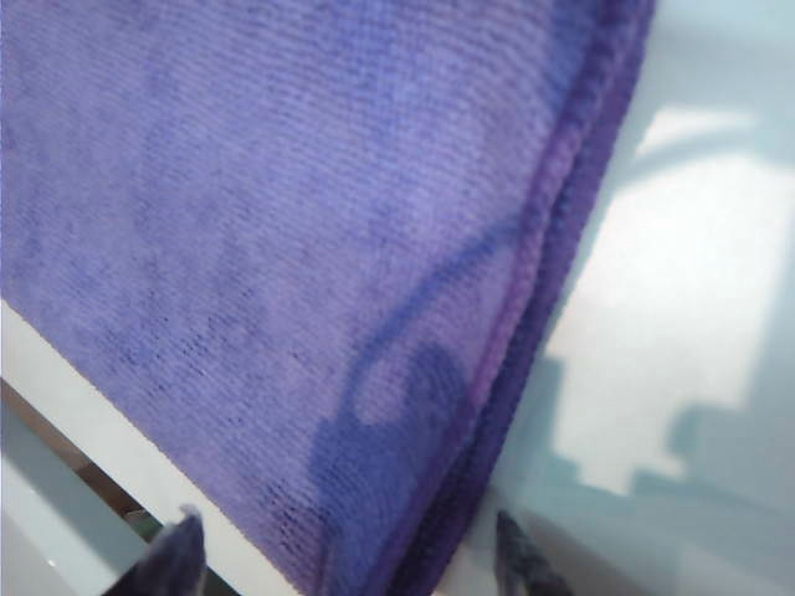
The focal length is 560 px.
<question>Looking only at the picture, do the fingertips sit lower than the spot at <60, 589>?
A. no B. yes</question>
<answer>A</answer>
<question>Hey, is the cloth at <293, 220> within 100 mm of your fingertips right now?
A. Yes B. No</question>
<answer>A</answer>
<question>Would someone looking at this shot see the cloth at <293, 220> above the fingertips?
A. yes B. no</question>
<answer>A</answer>
